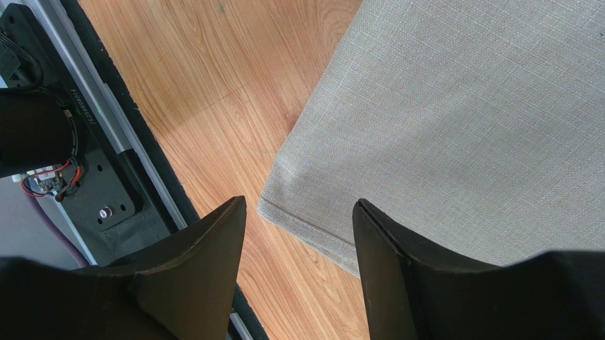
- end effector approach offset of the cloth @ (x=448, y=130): 4.1 cm.
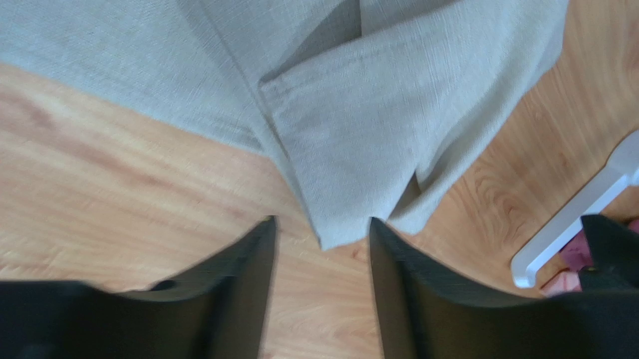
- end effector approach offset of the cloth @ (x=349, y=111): 6.2 cm.
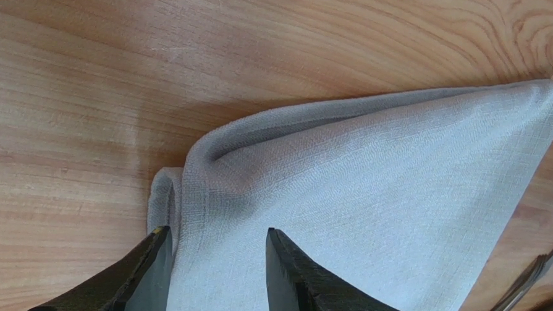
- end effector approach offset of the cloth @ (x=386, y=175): 7.5 cm.
